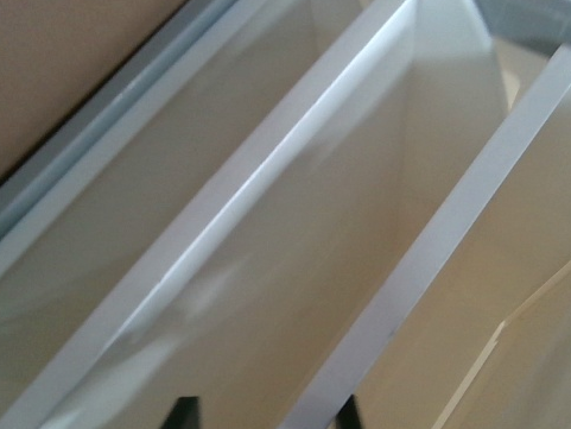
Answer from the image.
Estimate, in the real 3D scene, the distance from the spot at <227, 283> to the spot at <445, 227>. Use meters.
about 0.088 meters
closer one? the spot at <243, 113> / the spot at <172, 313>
the spot at <172, 313>
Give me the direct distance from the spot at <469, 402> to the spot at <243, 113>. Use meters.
about 0.313 meters
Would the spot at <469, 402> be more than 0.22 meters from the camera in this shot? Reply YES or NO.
YES
